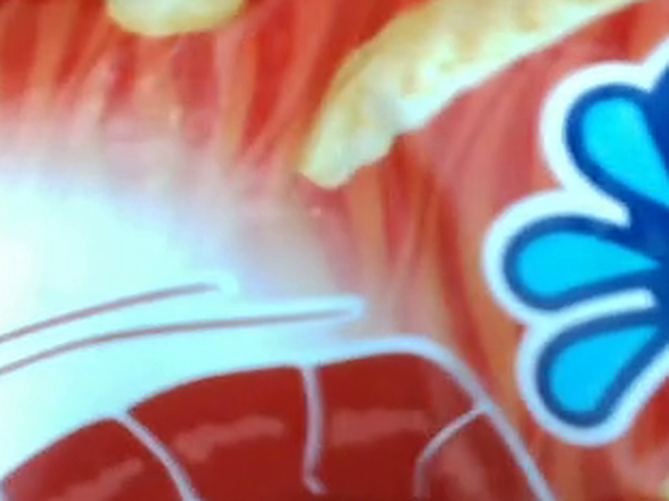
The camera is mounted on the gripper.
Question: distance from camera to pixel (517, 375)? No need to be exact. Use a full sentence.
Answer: Measured from the camera, pixel (517, 375) is 10cm away.

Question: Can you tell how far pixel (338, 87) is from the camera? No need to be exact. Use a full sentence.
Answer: The range from the camera to pixel (338, 87) is 11cm.

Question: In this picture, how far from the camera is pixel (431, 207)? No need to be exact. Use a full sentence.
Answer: From the lens, pixel (431, 207) is about 11cm away.

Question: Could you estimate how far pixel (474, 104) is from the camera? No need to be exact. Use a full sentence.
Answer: The distance between the lens and pixel (474, 104) is 11cm.

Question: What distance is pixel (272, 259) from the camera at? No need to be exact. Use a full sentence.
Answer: The photo places pixel (272, 259) at a depth of 11cm.

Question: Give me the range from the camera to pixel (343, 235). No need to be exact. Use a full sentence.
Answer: Looking through the camera, pixel (343, 235) is about 11cm away.

